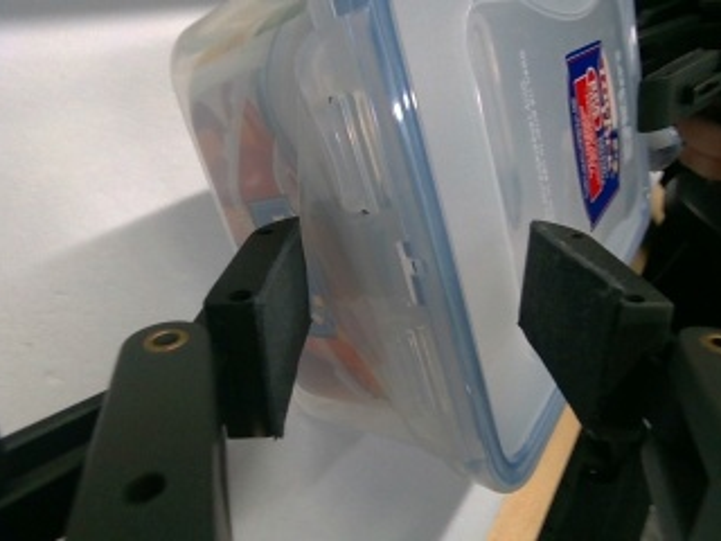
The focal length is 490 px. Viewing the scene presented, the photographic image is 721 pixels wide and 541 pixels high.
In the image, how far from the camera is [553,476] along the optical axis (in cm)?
21.3

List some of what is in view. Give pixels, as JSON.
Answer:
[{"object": "container", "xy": [492, 136]}]

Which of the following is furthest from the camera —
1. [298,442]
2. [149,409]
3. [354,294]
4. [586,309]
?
[298,442]

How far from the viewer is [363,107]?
9.4 cm

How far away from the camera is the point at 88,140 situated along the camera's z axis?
151 mm

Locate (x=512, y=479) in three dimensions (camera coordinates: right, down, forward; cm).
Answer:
(3.8, 5.3, 12.1)

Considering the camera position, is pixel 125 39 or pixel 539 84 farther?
pixel 125 39

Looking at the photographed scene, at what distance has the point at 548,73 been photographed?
15.9 cm

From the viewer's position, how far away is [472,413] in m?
0.108

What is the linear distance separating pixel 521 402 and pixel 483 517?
53 millimetres

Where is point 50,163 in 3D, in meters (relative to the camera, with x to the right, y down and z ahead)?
(-0.088, -0.030, 0.141)

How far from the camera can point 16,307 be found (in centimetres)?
12.0

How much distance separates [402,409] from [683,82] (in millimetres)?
182

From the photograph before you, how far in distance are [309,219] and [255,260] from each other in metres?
0.029

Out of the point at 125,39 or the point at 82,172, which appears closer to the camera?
the point at 82,172

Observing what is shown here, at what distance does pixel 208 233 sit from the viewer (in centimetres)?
15.8

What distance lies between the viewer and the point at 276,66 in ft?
0.349

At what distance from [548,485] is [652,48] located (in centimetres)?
22.3
